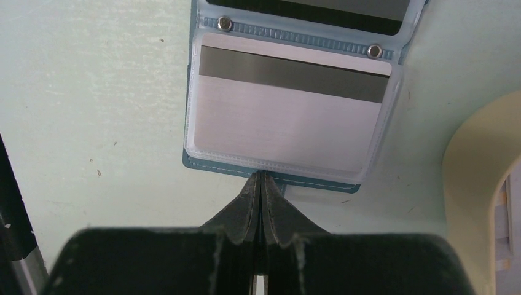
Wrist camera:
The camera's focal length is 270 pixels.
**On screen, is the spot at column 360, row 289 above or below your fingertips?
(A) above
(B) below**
B

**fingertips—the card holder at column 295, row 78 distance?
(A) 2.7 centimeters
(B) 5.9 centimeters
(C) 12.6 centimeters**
B

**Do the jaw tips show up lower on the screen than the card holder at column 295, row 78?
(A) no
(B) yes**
B

